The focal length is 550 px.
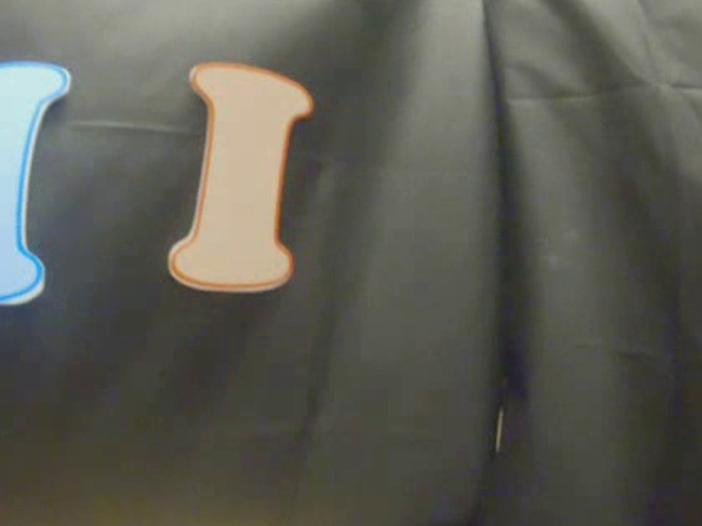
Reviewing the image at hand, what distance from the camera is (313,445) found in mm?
679

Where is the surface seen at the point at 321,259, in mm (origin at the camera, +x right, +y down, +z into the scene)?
(-35, -5, 693)

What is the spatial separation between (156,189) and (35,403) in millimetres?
286

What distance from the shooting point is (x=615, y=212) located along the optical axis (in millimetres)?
667

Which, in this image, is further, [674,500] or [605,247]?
[605,247]

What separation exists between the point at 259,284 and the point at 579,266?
41.0 centimetres

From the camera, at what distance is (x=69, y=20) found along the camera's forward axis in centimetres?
53.2

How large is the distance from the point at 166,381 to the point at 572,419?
50.3 cm

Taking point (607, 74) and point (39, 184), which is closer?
point (39, 184)

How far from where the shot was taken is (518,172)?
78.5cm

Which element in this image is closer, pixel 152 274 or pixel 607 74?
pixel 152 274

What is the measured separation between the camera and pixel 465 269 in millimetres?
746

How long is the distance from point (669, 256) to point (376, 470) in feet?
1.64

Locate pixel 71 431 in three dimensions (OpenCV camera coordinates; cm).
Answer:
(-29.0, 18.8, 49.4)

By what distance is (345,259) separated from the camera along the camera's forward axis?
0.71 meters

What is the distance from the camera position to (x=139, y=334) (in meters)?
0.55

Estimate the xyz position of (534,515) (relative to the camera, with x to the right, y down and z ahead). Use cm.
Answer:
(26.3, 35.6, 64.2)

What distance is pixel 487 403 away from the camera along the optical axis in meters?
0.73

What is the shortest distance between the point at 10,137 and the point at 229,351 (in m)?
0.36

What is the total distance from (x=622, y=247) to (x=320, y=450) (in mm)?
498

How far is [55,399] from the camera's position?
487mm
